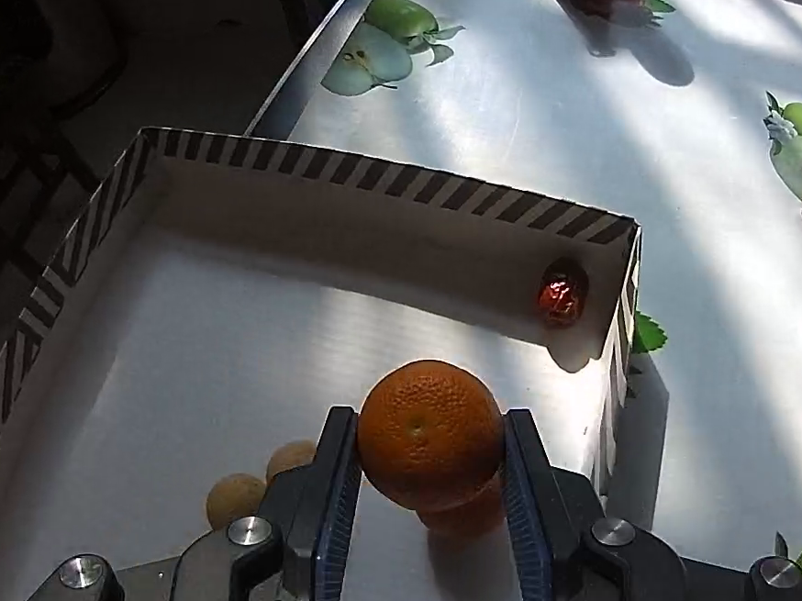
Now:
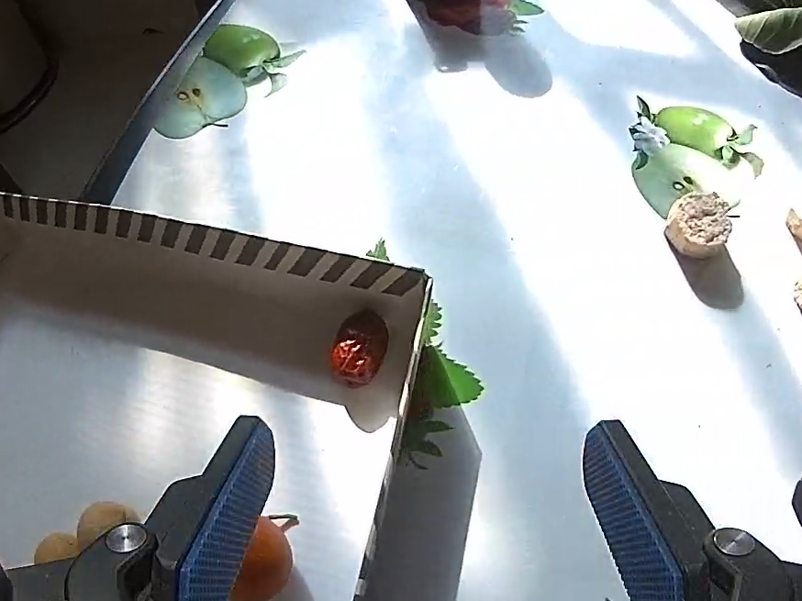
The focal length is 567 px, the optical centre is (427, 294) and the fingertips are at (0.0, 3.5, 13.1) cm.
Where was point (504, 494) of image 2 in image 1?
[692, 436]
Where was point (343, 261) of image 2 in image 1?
[558, 208]
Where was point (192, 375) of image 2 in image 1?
[386, 314]
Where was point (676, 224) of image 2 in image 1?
out of view
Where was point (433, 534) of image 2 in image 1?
[630, 472]
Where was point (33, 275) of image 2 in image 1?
[193, 214]
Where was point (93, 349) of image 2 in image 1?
[266, 286]
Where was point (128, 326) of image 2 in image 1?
[305, 265]
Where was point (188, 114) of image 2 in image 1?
[355, 74]
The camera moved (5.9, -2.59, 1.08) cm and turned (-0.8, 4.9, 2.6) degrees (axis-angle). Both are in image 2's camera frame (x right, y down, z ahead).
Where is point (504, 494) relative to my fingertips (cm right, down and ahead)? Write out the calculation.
Match in image 1: (692, 436)
Lens distortion: too large to triangulate
Estimated depth: about 19.6 cm
Right of the camera: about 2.8 cm
Down from the camera: about 7.3 cm
Offset = (right, down, depth) - fingertips = (2.8, 7.3, 19.6) - (0.0, 3.5, 13.1) = (2.8, 3.8, 6.5) cm
Would the fingertips close on that exact spot? no
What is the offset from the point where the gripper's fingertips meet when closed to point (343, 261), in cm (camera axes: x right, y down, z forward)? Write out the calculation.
Match in image 1: (558, 208)
Lens distortion: small
With the camera's turn undone = (558, 208) rotated by (0.8, -4.9, -2.6) degrees = (504, 197)
Parallax in x = 504 - 343 = 161 px
Pixels from centre = 504 - 427 = 77 px
Depth = (focal length * move right - pixels from centre * move ahead) / parallax = (567 * 5.9 - 77 * 1.08) / 161 = (3345.3 - 83.16) / 161 = 3262.14 / 161 = 20.3 cm
Right of the camera = (x - centre x) * depth / focal length = (343 - 427) * 20.3 / 567 = -3.0 cm
Down from the camera = (y - centre y) * depth / focal length = (261 - 294) * 20.3 / 567 = -1.2 cm
Offset = (right, down, depth) - fingertips = (-3.0, -1.2, 20.3) - (0.0, 3.5, 13.1) = (-3.0, -4.7, 7.2) cm
Would the fingertips close on that exact spot? no
